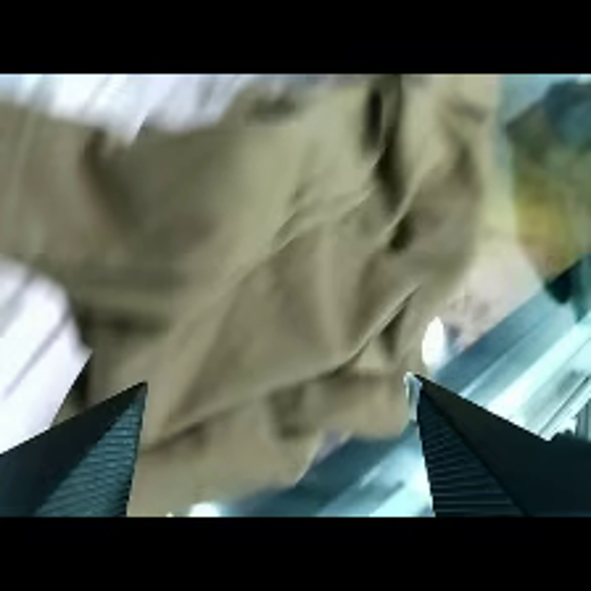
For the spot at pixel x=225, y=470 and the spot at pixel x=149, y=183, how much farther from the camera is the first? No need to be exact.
Something like 6 cm.
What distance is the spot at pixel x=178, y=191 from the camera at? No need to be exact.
Its depth is about 35 cm.
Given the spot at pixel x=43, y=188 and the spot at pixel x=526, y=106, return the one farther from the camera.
The spot at pixel x=526, y=106.
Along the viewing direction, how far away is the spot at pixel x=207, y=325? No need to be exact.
Approximately 39 cm.
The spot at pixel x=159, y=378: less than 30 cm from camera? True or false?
False.
